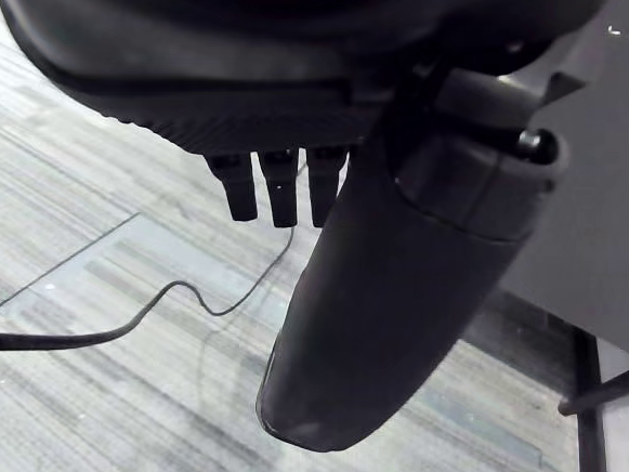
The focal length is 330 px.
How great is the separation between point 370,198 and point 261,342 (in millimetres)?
612

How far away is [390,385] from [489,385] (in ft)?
2.432

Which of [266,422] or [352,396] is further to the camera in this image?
[266,422]

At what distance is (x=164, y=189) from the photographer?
2.741 ft

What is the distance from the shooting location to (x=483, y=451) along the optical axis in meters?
0.588

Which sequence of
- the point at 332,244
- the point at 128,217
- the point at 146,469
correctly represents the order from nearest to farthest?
the point at 332,244, the point at 146,469, the point at 128,217

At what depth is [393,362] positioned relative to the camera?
80 millimetres

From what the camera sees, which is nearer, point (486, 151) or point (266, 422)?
point (486, 151)

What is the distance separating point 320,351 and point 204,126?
6.2 centimetres

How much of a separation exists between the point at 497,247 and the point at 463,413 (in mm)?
714

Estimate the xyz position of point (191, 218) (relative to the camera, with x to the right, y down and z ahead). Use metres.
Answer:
(-0.294, -0.041, 0.795)

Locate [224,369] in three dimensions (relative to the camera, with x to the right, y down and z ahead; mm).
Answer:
(-158, 236, 580)

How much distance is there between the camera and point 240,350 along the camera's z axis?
609 mm

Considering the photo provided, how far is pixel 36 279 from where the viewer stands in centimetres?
61.4

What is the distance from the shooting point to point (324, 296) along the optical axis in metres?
0.082

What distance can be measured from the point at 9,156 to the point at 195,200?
1.431 feet

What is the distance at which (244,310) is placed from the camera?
66.3 cm

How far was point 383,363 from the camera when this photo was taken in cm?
8.1

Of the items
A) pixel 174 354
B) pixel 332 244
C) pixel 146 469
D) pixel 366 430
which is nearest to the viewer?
pixel 332 244

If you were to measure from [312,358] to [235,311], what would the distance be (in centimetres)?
59.8

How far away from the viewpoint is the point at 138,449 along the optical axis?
481 mm

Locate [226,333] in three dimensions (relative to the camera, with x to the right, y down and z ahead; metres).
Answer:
(-0.165, 0.186, 0.622)
